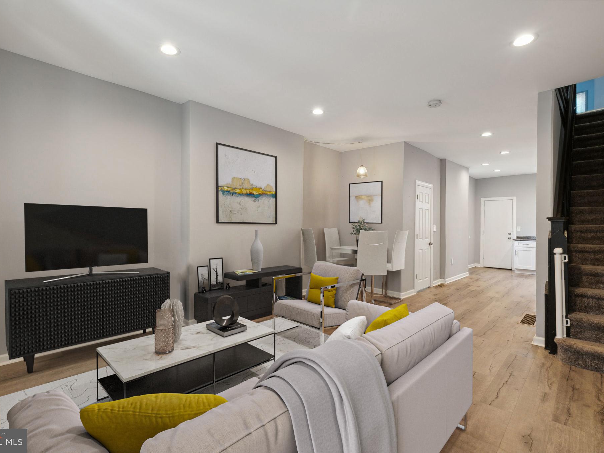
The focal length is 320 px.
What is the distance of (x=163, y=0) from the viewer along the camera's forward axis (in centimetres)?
202

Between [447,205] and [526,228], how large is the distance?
3488mm

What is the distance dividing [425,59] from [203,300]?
3243mm

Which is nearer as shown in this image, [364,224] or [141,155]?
[141,155]

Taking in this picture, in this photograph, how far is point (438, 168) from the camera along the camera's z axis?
684cm

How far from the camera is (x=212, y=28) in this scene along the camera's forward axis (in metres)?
2.32

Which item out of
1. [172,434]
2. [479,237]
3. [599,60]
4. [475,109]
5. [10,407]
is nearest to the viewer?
[172,434]

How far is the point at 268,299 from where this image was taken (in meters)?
4.10

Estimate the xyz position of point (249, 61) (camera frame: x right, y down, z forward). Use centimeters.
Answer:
(-47, -146, 279)

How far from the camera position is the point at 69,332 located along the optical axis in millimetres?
2648

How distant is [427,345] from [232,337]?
1.41 m

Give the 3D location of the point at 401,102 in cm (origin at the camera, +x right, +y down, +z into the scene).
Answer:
(115, -145, 372)

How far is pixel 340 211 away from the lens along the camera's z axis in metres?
6.33

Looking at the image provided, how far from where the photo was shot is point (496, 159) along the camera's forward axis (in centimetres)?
690

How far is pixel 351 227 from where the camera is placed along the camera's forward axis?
20.1 feet

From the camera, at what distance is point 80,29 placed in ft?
7.63

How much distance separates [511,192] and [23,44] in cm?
1031

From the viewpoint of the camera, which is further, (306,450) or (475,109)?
(475,109)

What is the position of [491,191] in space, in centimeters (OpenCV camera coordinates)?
(544, -99, 931)

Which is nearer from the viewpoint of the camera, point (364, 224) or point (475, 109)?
point (475, 109)

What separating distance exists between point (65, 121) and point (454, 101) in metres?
4.07

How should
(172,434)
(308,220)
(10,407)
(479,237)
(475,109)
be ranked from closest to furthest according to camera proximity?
1. (172,434)
2. (10,407)
3. (475,109)
4. (308,220)
5. (479,237)

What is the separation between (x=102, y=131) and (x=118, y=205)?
0.76 metres
